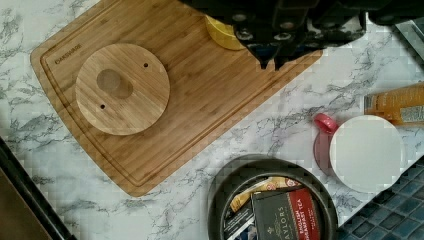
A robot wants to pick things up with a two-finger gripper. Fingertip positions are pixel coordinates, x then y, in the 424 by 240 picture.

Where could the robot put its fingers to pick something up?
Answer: [[106, 100], [125, 68]]

